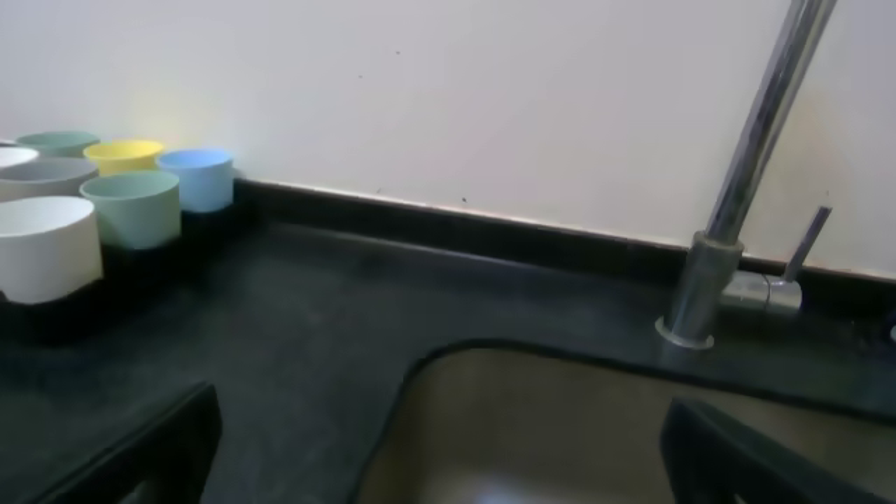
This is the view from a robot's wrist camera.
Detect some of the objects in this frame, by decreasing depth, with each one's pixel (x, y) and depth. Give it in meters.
- green cup: [48, 143], 0.519 m
- yellow cup: [123, 156], 0.503 m
- blue cup: [206, 175], 0.461 m
- gray cup: [41, 177], 0.423 m
- metal sink: [473, 426], 0.400 m
- green cup: [136, 210], 0.380 m
- black cup tray: [130, 279], 0.369 m
- metal faucet: [710, 277], 0.364 m
- white cup: [51, 248], 0.318 m

